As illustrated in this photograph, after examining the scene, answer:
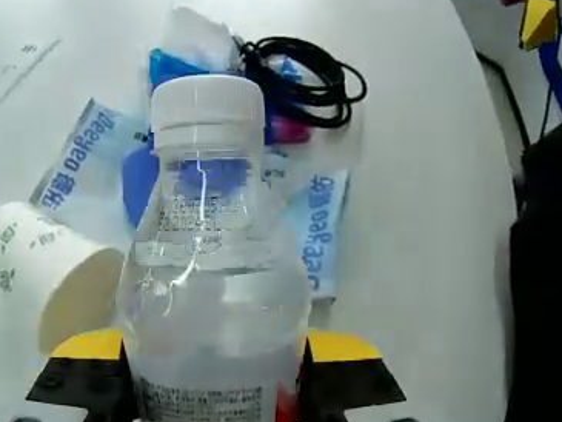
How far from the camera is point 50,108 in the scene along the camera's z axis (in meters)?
0.249

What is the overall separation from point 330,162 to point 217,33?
5.37 inches

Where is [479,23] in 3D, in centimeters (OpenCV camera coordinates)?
(139.7, -117.6, 162.9)

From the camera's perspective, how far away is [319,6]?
36.0 centimetres

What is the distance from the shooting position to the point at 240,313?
71 mm

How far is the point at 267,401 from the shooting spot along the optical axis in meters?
0.075

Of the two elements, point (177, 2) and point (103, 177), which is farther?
point (177, 2)

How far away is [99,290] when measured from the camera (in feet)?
0.507

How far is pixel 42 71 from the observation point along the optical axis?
0.878 ft

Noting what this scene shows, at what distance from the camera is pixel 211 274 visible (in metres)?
0.071

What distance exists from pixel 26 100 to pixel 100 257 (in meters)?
0.240

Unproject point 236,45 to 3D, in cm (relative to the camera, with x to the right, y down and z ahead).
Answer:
(-3.3, -13.0, 23.2)

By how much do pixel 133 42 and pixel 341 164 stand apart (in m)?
0.256

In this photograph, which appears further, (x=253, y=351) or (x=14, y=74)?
(x=14, y=74)

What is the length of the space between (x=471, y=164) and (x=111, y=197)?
0.322m

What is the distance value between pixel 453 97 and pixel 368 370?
1.121ft

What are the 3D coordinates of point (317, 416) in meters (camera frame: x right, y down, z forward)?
(0.011, 0.050, 0.068)

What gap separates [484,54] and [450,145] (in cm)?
219.1

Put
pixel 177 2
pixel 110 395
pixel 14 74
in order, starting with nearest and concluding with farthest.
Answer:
pixel 110 395 → pixel 14 74 → pixel 177 2

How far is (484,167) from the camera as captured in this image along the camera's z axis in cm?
28.6

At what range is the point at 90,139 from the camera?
213 millimetres

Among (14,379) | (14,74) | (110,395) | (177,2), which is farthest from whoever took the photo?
(177,2)
